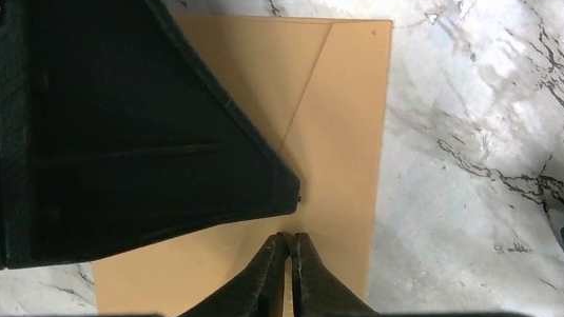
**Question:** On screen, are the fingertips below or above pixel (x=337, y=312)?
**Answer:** above

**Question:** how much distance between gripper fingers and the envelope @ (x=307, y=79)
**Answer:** 6 cm

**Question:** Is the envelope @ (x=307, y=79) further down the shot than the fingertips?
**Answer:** no

